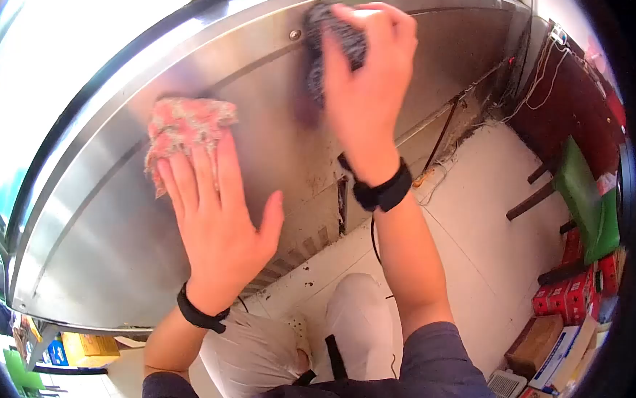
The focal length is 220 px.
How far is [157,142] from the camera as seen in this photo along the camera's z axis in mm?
132

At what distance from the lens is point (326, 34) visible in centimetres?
14.4

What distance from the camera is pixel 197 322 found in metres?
0.201

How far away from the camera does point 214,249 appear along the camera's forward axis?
177 mm

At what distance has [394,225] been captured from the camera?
25.2cm

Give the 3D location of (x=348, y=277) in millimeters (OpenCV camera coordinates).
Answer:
(84, 209, 570)

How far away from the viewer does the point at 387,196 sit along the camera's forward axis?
20.8 centimetres

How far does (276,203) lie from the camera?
0.710ft

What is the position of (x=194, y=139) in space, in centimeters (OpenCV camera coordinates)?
(-9.1, -4.4, 14.3)

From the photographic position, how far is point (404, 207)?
248 mm

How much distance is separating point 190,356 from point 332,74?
1.322 feet

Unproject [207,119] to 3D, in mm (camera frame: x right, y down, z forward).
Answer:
(-76, -56, 134)

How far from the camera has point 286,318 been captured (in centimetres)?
70.9
